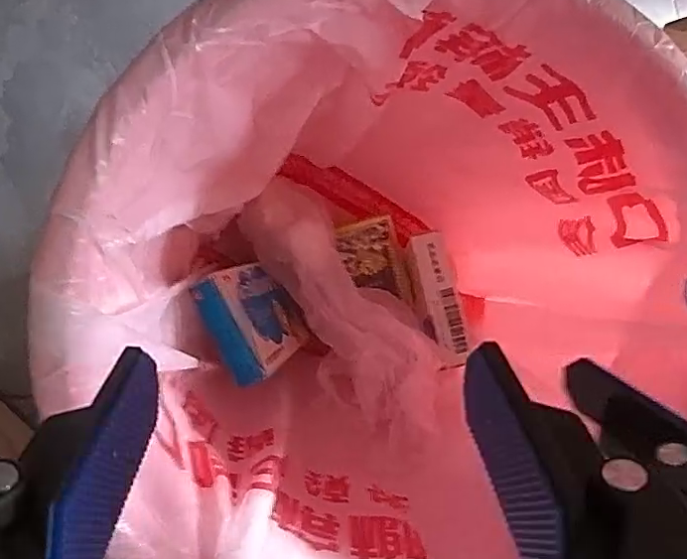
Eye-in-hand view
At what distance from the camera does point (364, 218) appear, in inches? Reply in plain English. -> Along the camera's viewing axis, point (364, 218) is 15.6 inches out.
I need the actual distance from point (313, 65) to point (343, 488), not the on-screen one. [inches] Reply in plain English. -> Taking depth into account, point (313, 65) and point (343, 488) are 8.0 inches apart.
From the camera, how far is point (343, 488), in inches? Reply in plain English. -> The camera sees point (343, 488) at a depth of 11.7 inches.
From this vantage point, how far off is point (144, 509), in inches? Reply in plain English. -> Point (144, 509) appears at a camera distance of 6.8 inches.
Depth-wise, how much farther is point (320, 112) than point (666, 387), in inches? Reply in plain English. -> The depth gap between point (666, 387) and the farther point (320, 112) is 1.7 inches.
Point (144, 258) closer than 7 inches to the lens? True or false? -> False.
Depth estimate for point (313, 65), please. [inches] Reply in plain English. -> The scene depth at point (313, 65) is 8.6 inches.
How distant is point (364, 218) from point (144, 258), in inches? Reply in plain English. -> A straight line from point (144, 258) to point (364, 218) would be 8.2 inches long.
